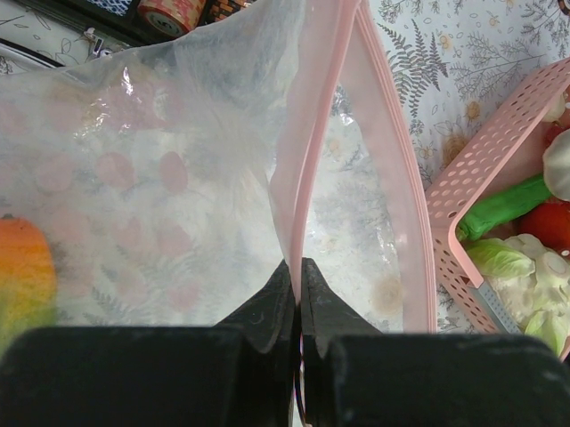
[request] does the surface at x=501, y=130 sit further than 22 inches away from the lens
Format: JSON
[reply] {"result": false}
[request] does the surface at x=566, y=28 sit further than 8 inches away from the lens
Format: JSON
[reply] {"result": true}
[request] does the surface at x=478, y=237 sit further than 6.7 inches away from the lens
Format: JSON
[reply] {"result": true}
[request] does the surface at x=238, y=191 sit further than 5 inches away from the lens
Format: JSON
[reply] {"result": true}
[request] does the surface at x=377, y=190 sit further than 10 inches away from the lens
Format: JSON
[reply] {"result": true}
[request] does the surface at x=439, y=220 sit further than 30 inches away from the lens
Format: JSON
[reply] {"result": false}
